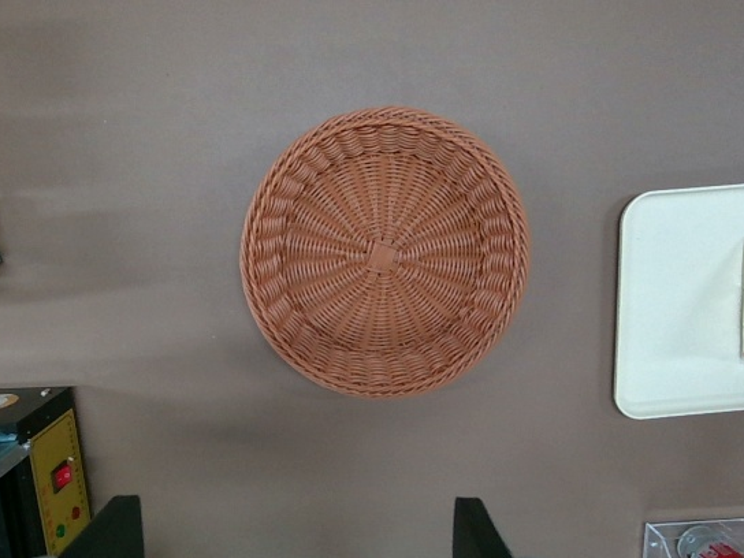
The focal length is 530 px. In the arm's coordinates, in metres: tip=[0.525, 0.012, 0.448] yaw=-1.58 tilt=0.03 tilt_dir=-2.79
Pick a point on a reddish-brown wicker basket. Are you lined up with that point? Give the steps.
Reddish-brown wicker basket: pixel (384, 249)
Spot straight below the gripper: (324, 308)
Error right in the picture ~ 0.067 m
Error up in the picture ~ 0.064 m
Picture right, in the arm's axes = (cos(yaw), sin(yaw)) = (cos(-1.58), sin(-1.58)) = (-0.009, -1.000)
Picture up, in the arm's axes = (-sin(yaw), cos(yaw)) = (1.000, -0.009)
Move = error right * picture right + error up * picture up = 0.067 * (-0.009, -1.000) + 0.064 * (1.000, -0.009) = (0.063, -0.068) m
Target = tip + move = (0.525, 0.012) + (0.063, -0.068) = (0.588, -0.056) m
Length of the move = sqrt(0.063**2 + (-0.068)**2) = 0.093 m
Lined up (within 0.02 m)? 0.093 >= 0.02, so no
